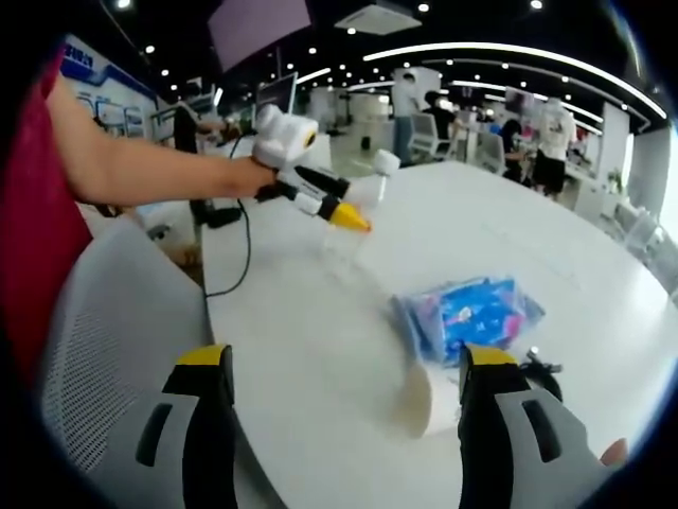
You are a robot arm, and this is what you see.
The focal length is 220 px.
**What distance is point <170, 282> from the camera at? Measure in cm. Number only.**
24.6

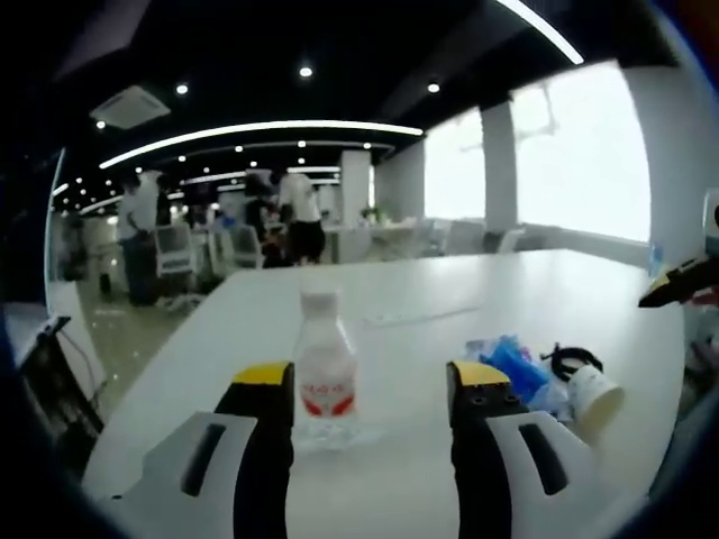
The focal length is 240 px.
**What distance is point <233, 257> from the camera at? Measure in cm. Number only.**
241.7

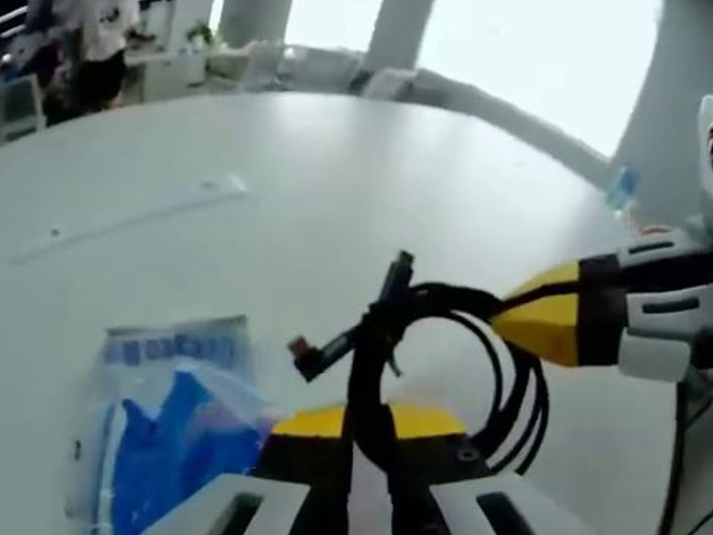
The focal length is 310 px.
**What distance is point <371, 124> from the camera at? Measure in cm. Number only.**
73.5

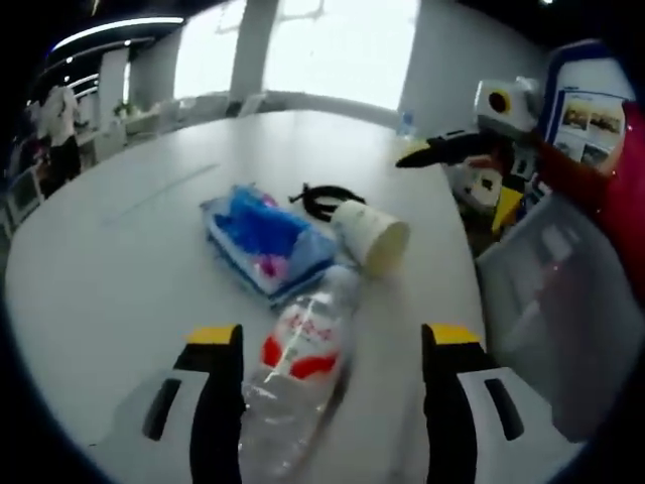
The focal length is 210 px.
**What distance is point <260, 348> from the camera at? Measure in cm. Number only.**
15.4

